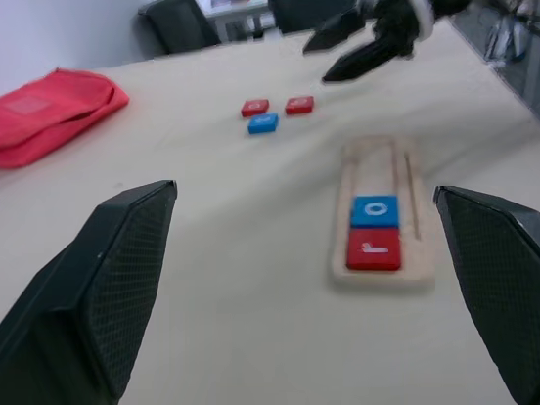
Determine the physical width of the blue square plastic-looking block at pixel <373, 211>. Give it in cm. 2.8 centimetres
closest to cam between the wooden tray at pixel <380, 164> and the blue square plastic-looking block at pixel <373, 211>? The blue square plastic-looking block
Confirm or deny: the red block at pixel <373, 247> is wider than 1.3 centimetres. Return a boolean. True
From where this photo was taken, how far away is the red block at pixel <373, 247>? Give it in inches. 8.4 inches
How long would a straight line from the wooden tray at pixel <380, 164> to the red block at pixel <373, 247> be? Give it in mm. 93 millimetres
